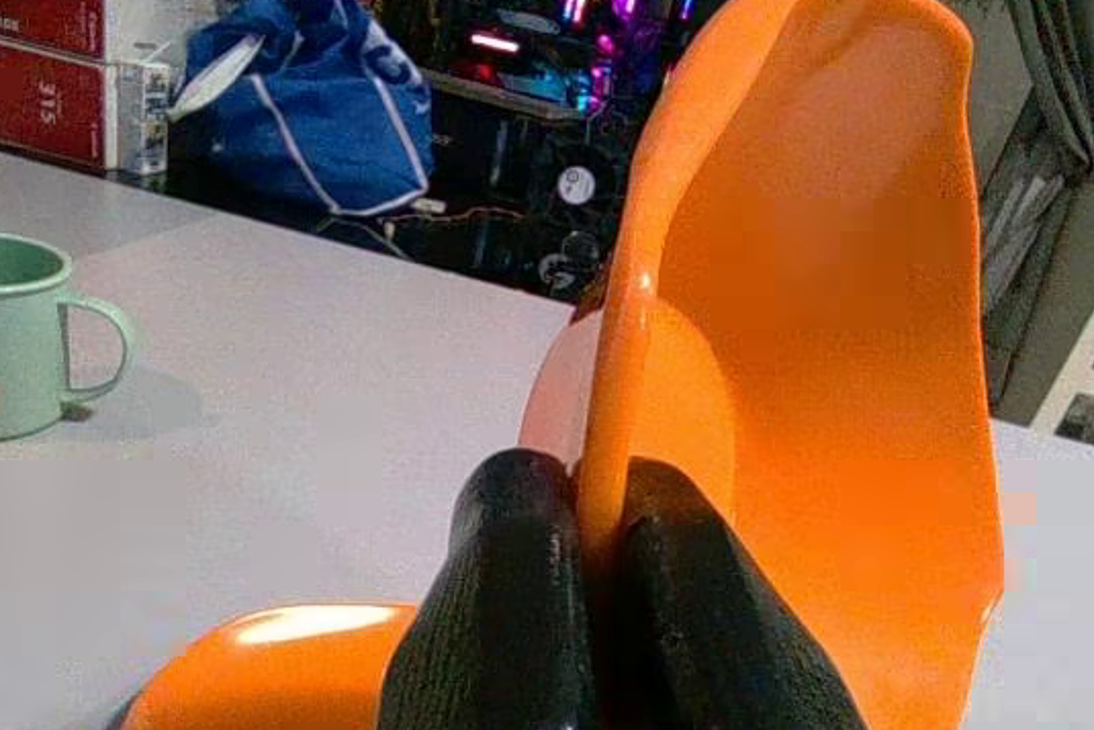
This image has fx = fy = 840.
Any idea how wide the blue bag @ column 315, row 109 is? The blue bag @ column 315, row 109 is approximately 26.6 centimeters in width.
Estimate the distance between the camera and the blue bag @ column 315, row 109. In this image, the depth of the blue bag @ column 315, row 109 is roughly 85.9 centimeters.
